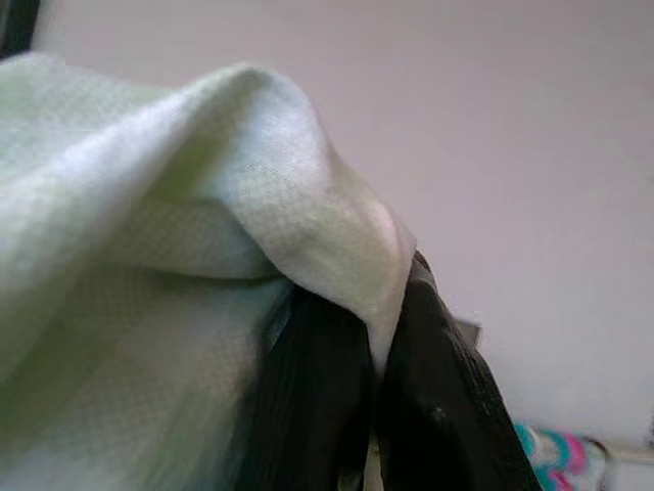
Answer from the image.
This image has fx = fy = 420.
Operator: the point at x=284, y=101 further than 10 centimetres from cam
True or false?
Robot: false
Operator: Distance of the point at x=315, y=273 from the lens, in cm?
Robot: 6.1 centimetres
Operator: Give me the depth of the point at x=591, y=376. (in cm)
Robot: 83.4 centimetres
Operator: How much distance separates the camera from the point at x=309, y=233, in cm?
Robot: 5.9 centimetres
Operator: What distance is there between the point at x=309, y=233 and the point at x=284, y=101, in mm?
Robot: 20 millimetres
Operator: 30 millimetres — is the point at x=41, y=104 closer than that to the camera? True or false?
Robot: false
